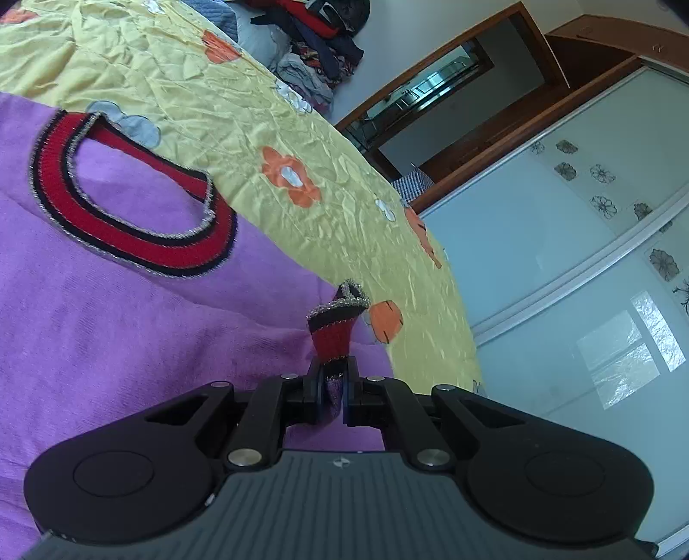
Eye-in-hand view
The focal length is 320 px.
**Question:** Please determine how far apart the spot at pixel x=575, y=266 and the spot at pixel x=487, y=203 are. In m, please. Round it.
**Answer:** 0.54 metres

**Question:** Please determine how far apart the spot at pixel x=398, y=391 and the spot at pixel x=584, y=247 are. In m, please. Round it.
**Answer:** 1.00 metres

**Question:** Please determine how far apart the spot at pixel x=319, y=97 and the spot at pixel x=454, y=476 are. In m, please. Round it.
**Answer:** 2.11 metres

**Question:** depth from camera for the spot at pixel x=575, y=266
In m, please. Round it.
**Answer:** 0.77 metres

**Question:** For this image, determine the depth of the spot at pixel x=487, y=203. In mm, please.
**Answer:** 1214 millimetres

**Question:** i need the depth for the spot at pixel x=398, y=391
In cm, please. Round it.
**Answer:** 9 centimetres

